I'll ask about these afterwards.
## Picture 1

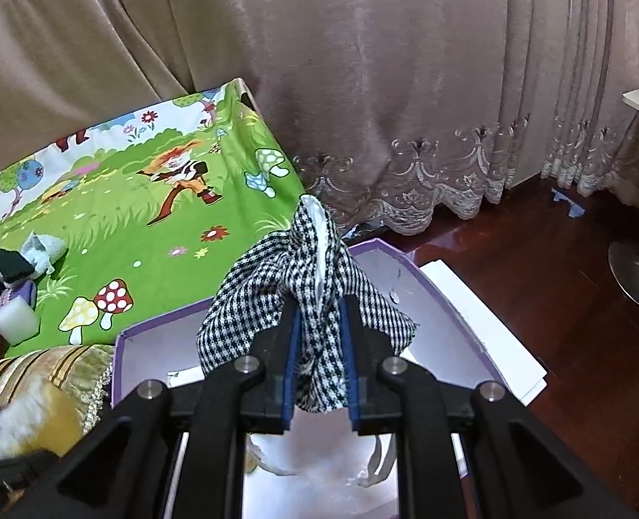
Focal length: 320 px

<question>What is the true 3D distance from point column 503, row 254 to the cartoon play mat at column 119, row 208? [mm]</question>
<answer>1230</answer>
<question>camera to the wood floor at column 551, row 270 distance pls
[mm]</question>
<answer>1009</answer>
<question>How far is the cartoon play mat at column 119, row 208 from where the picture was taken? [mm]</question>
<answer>447</answer>
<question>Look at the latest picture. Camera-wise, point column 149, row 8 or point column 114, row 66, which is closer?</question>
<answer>point column 149, row 8</answer>
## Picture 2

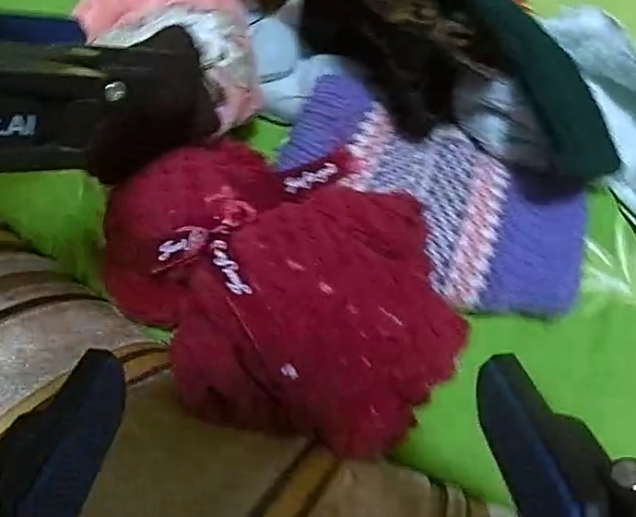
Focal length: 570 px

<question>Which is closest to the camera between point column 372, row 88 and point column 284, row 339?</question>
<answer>point column 284, row 339</answer>
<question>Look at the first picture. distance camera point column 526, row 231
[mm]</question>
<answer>1162</answer>
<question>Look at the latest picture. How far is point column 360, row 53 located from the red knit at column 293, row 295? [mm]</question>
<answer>115</answer>
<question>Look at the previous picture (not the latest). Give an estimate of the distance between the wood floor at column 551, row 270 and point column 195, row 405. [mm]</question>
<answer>1321</answer>
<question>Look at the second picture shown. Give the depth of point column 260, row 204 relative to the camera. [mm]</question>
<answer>175</answer>
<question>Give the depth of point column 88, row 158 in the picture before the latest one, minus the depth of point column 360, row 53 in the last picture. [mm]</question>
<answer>397</answer>
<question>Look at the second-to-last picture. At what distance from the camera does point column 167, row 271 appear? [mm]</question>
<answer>343</answer>
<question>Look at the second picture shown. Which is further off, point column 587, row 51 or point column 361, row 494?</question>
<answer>point column 587, row 51</answer>
